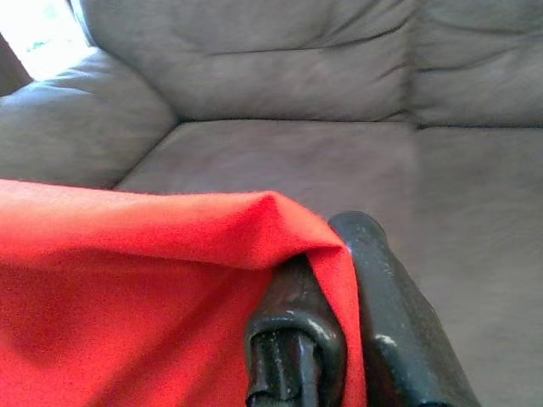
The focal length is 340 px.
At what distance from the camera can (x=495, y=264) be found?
13.94 inches

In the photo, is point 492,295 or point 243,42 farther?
point 243,42

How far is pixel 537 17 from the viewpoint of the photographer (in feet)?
1.548

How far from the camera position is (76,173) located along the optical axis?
1.712 ft

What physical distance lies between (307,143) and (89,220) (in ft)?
1.682

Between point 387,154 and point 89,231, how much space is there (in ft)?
1.682

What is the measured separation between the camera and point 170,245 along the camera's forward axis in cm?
6.2

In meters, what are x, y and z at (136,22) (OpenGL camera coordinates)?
(-0.248, 0.330, -0.632)

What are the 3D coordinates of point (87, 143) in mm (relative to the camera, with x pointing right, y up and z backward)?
(-295, 92, -553)

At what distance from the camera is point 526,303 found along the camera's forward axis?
0.321m

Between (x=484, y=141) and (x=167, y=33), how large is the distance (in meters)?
0.565

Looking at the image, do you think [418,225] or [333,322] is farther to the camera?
[418,225]

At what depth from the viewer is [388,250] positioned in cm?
7.0

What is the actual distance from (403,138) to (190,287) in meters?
0.545

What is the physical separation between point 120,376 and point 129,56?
702mm

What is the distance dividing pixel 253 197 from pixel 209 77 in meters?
0.629

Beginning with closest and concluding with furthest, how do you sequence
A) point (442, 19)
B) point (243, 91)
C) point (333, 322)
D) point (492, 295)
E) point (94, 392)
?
1. point (333, 322)
2. point (94, 392)
3. point (492, 295)
4. point (442, 19)
5. point (243, 91)

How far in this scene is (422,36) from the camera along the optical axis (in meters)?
0.540

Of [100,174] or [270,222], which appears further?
[100,174]

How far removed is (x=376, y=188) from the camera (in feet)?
1.523

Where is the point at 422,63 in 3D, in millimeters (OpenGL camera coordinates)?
(249, 224, -555)

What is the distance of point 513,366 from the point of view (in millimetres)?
294

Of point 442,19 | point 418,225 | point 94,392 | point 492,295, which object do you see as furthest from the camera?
point 442,19
